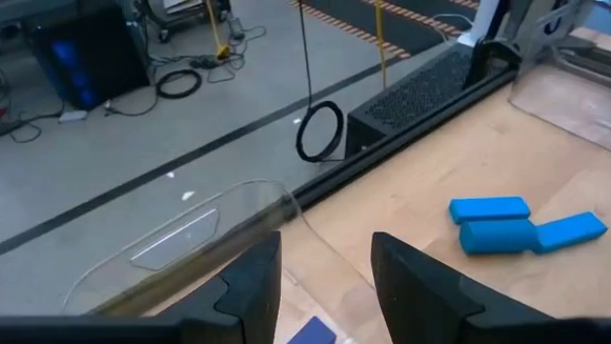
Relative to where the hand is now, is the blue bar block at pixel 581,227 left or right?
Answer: Right.
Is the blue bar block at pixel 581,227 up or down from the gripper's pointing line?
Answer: Down.
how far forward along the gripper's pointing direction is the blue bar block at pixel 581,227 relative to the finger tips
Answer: 208 millimetres.
